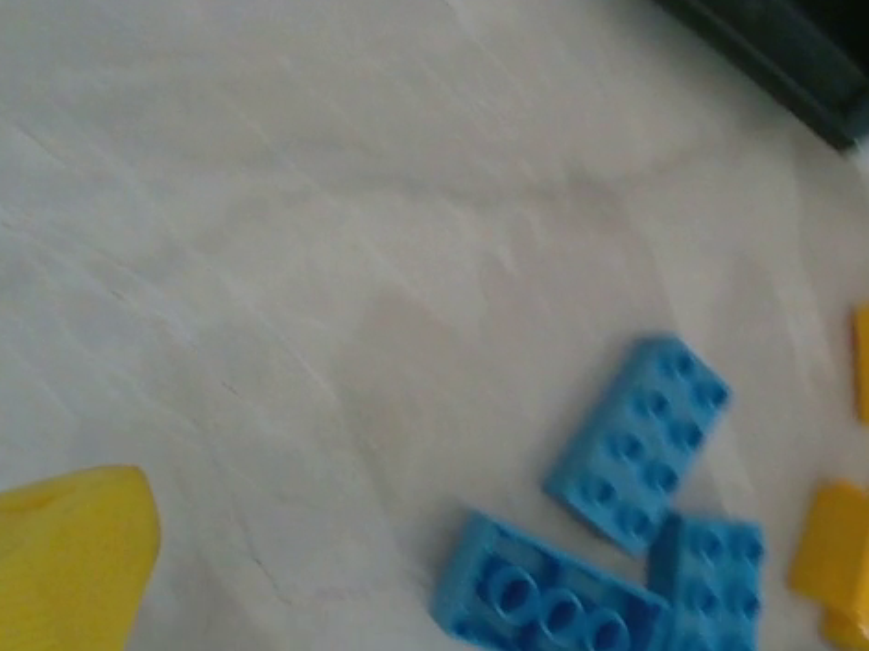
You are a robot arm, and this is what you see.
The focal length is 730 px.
**Quick one, camera's view: which side of the studs-up light-blue eight-stud brick at (703, 559) is closer to the gripper, left or right?**
Left

**Which side of the frame, right or left, is free of the blue brick at (626, 461)?**
Left

**For the quickest grab of the blue brick at (626, 461), should the gripper parked at the right or left edge of the picture be used?**
Right

